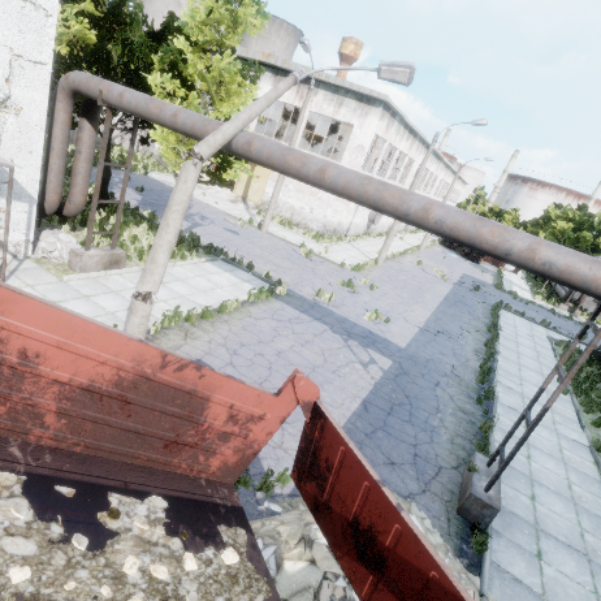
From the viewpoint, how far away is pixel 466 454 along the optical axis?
427 inches

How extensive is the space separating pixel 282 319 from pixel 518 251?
852 cm

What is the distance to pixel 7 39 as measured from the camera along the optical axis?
936cm

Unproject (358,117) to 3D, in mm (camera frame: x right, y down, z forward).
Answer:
(3838, -12505, 29688)

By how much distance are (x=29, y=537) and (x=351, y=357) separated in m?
11.6

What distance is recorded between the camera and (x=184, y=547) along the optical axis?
150 inches

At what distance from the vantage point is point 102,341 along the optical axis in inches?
138

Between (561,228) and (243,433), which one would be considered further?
(561,228)

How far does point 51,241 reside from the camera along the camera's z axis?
12.7 metres

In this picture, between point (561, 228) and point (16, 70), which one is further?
point (561, 228)

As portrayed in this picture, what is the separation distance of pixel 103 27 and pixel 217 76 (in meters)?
4.61

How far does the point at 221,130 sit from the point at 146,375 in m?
6.61

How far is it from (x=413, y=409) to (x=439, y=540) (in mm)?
4661

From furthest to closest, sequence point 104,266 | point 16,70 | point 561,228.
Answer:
point 561,228 > point 104,266 > point 16,70

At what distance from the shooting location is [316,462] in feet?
16.7

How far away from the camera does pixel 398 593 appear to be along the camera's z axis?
3.87 metres

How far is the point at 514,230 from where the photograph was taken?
7.62 meters

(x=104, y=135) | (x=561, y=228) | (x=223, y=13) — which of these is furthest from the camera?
(x=561, y=228)

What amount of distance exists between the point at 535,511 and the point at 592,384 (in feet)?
44.9

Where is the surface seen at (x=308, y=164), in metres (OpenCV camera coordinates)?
(0.14, -2.79, 8.78)

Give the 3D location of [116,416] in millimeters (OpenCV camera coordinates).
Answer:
(-1824, 1152, 3916)

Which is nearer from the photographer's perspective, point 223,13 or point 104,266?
point 104,266

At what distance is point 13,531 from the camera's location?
281cm
